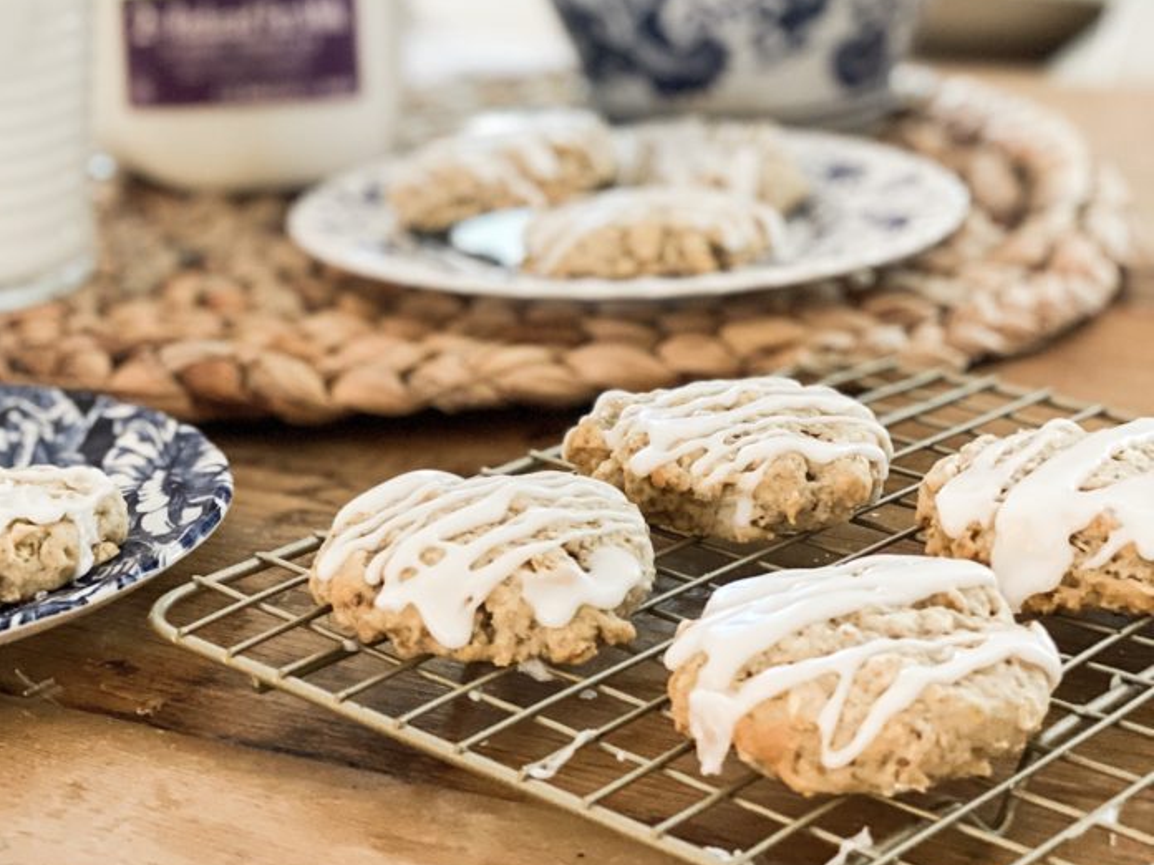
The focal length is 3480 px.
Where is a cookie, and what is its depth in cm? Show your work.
Pixel: (861, 676)
Endpoints: (670, 680), (1058, 670)
Apparent size = √((1058 - 670)² + (680 - 670)²) = 388 px
Actual size ≈ 7.8 cm
Depth = focal length × actual size / apparent size = 3480 × 7.8 / 388 = 70.0 cm
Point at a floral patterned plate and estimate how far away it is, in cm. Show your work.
Pixel: (818, 237)
Endpoints: (309, 252), (965, 212)
Apparent size = √((965 - 309)² + (252 - 212)²) = 657 px
Actual size ≈ 18.9 cm
Depth = focal length × actual size / apparent size = 3480 × 18.9 / 657 = 100.1 cm
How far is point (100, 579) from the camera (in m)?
0.770
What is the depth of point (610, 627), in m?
0.738
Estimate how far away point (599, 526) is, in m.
0.754
